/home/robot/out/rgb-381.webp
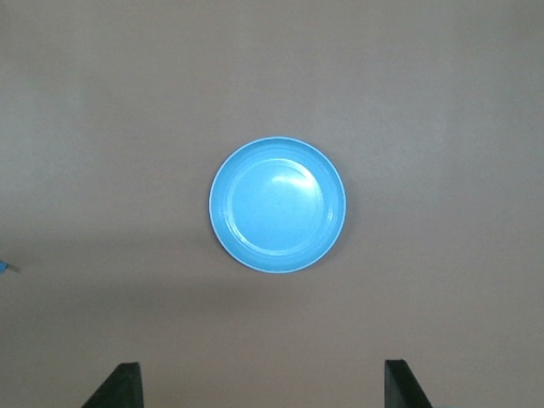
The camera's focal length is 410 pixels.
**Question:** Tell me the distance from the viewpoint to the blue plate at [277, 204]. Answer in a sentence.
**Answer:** The distance between the lens and the blue plate at [277, 204] is 616 millimeters.

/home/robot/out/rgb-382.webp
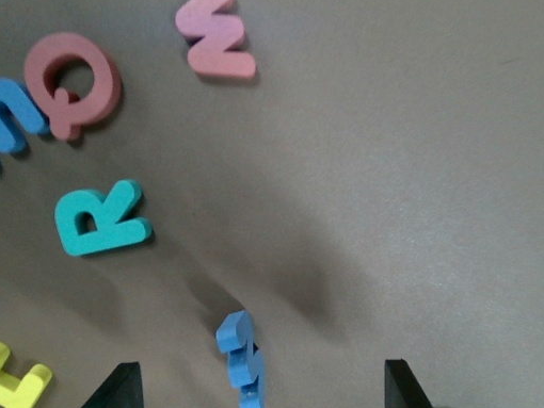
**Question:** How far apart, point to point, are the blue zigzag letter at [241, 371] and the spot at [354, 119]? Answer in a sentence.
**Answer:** The distance separating the blue zigzag letter at [241, 371] and the spot at [354, 119] is roughly 108 millimeters.

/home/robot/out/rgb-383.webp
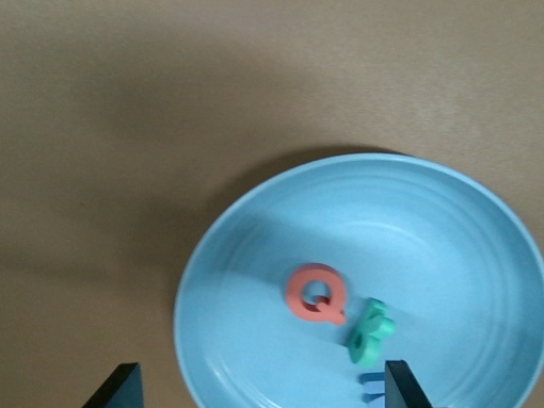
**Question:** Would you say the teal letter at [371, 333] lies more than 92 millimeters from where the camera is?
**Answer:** Yes

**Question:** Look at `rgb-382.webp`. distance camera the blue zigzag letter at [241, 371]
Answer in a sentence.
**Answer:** Along the camera's viewing axis, the blue zigzag letter at [241, 371] is 152 millimeters out.

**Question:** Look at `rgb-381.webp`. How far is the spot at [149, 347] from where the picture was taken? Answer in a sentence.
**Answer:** Relative to the camera, the spot at [149, 347] sits at a depth of 638 millimeters.

